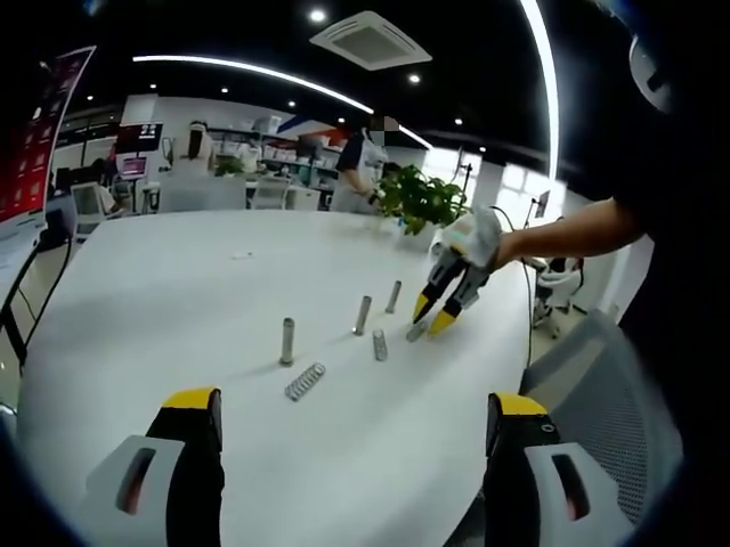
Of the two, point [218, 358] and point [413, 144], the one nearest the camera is point [218, 358].
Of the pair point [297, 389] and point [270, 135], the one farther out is point [270, 135].
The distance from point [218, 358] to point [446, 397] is 0.267 m.
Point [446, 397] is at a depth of 0.250 m.
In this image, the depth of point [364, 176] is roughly 1.561 m.
